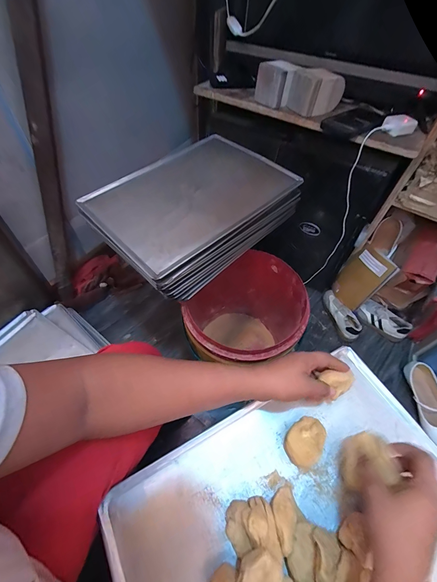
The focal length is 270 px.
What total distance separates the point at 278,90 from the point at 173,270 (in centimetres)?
50.9

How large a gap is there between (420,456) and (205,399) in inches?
10.00

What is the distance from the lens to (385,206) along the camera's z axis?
0.763 meters

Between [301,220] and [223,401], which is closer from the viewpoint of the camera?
[223,401]

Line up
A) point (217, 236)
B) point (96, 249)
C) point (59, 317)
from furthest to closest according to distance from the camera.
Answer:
1. point (96, 249)
2. point (59, 317)
3. point (217, 236)

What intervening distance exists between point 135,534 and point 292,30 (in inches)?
47.90

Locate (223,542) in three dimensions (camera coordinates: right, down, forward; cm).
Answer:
(0.6, 32.2, 34.3)

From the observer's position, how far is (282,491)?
1.189 feet

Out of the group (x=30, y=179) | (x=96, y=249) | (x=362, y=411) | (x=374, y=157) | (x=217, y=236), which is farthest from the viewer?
(x=96, y=249)

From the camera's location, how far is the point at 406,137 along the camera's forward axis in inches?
24.56

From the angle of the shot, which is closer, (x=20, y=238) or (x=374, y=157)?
(x=374, y=157)

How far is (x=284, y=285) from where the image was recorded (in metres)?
0.711

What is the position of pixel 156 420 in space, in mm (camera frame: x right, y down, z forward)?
(-74, 155, 321)

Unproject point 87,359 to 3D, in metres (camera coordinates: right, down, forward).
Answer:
(-0.154, 0.080, 0.315)

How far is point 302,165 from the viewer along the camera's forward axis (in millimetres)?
750

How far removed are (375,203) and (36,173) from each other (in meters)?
0.956

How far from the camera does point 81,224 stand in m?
0.921

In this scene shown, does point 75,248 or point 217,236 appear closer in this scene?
point 217,236

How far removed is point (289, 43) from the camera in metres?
0.836

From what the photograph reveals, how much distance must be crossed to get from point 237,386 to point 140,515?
221 millimetres

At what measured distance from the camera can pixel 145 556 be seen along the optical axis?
0.337 meters

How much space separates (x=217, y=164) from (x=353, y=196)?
1.190 ft

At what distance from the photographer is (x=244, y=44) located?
74.6cm
